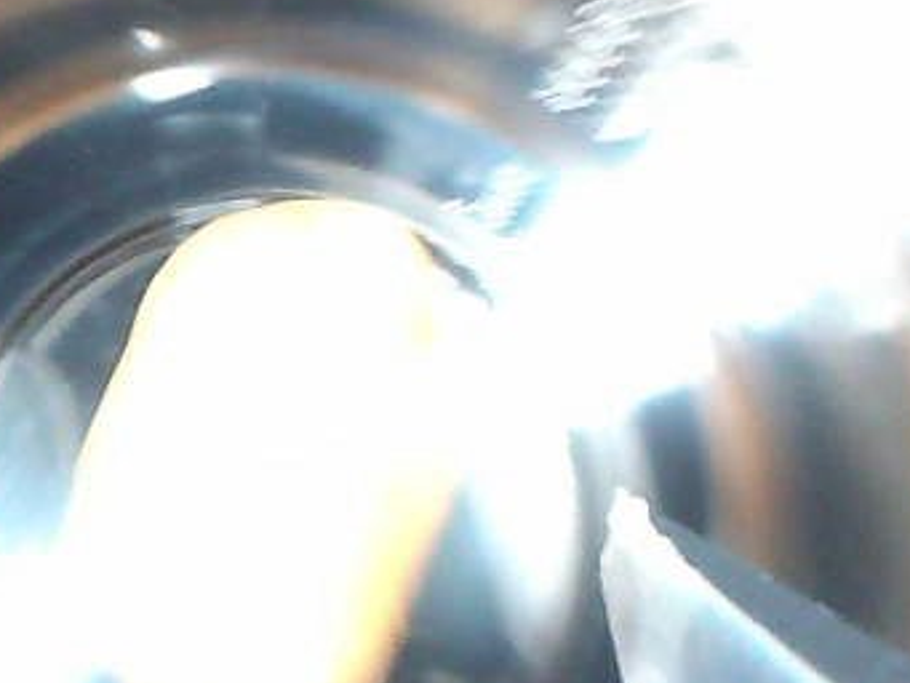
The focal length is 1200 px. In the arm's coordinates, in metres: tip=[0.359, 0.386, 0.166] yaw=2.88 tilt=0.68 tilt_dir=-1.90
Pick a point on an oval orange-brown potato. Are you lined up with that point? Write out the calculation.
Oval orange-brown potato: pixel (260, 457)
Going straight down, the gripper lands at: (257, 569)
Error right in the picture ≈ 0.001 m
Error up in the picture ≈ 0.017 m
Picture right, in the arm's axes = (cos(yaw), sin(yaw)) = (cos(2.88), sin(2.88)) = (-0.966, 0.259)
Picture up, in the arm's axes = (-sin(yaw), cos(yaw)) = (-0.259, -0.966)
Move = error right × picture right + error up × picture up = 0.001 × (-0.966, 0.259) + 0.017 × (-0.259, -0.966) = (-0.005, -0.016) m
New position = tip + move = (0.359, 0.386) + (-0.005, -0.016) = (0.354, 0.370) m
Length of the move = √((-0.005)² + (-0.016)²) = 0.017 m
Lined up (within 0.02 m)? 0.017 < 0.02, so yes
